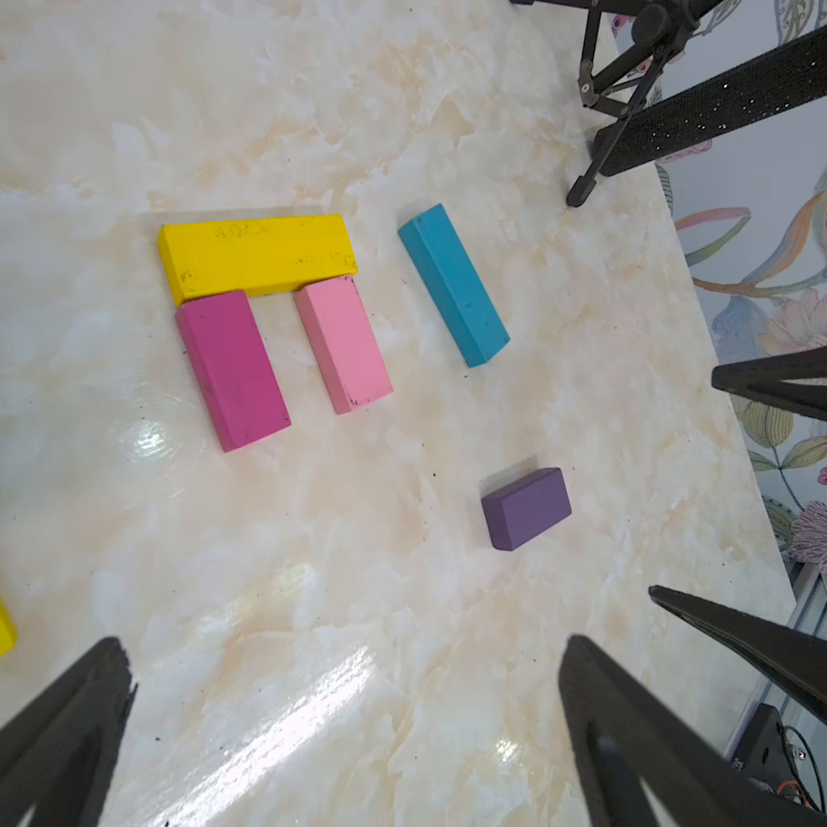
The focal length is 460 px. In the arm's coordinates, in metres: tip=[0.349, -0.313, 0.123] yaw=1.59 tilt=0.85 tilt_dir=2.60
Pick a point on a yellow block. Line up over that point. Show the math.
Yellow block: pixel (257, 256)
Going straight down, the gripper lands at: (207, 591)
Error right in the image: about 0.009 m
Error up in the image: about 0.133 m
Image right, in the arm's axes = (cos(yaw), sin(yaw)) = (cos(1.59), sin(1.59)) = (-0.019, 1.000)
Image up, in the arm's axes = (-sin(yaw), cos(yaw)) = (-1.000, -0.019)
Move = error right * image right + error up * image up = 0.009 * (-0.019, 1.000) + 0.133 * (-1.000, -0.019) = (-0.133, 0.006) m
New position = tip + move = (0.349, -0.313) + (-0.133, 0.006) = (0.216, -0.307) m
Length of the move = sqrt((-0.133)^2 + 0.006^2) = 0.133 m
Already lined up (within 0.02 m)? 0.133 >= 0.02, so no
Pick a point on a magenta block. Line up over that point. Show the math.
Magenta block: pixel (232, 369)
Going straight down, the gripper lands at: (207, 591)
Error right in the image: about 0.001 m
Error up in the image: about 0.083 m
Image right, in the arm's axes = (cos(yaw), sin(yaw)) = (cos(1.59), sin(1.59)) = (-0.019, 1.000)
Image up, in the arm's axes = (-sin(yaw), cos(yaw)) = (-1.000, -0.019)
Move = error right * image right + error up * image up = 0.001 * (-0.019, 1.000) + 0.083 * (-1.000, -0.019) = (-0.083, -0.001) m
New position = tip + move = (0.349, -0.313) + (-0.083, -0.001) = (0.266, -0.314) m
Length of the move = sqrt((-0.083)^2 + (-0.001)^2) = 0.083 m
Already lined up (within 0.02 m)? 0.083 >= 0.02, so no
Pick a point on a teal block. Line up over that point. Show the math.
Teal block: pixel (455, 286)
Going straight down, the gripper lands at: (207, 591)
Error right in the image: about 0.129 m
Error up in the image: about 0.149 m
Image right, in the arm's axes = (cos(yaw), sin(yaw)) = (cos(1.59), sin(1.59)) = (-0.019, 1.000)
Image up, in the arm's axes = (-sin(yaw), cos(yaw)) = (-1.000, -0.019)
Move = error right * image right + error up * image up = 0.129 * (-0.019, 1.000) + 0.149 * (-1.000, -0.019) = (-0.151, 0.126) m
New position = tip + move = (0.349, -0.313) + (-0.151, 0.126) = (0.198, -0.187) m
Length of the move = sqrt((-0.151)^2 + 0.126^2) = 0.197 m
Already lined up (within 0.02 m)? 0.197 >= 0.02, so no
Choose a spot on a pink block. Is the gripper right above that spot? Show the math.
Pink block: pixel (342, 344)
Going straight down, the gripper lands at: (207, 591)
Error right in the image: about 0.053 m
Error up in the image: about 0.102 m
Image right, in the arm's axes = (cos(yaw), sin(yaw)) = (cos(1.59), sin(1.59)) = (-0.019, 1.000)
Image up, in the arm's axes = (-sin(yaw), cos(yaw)) = (-1.000, -0.019)
Move = error right * image right + error up * image up = 0.053 * (-0.019, 1.000) + 0.102 * (-1.000, -0.019) = (-0.103, 0.051) m
New position = tip + move = (0.349, -0.313) + (-0.103, 0.051) = (0.246, -0.262) m
Length of the move = sqrt((-0.103)^2 + 0.051^2) = 0.115 m
Lined up (within 0.02 m)? 0.115 >= 0.02, so no
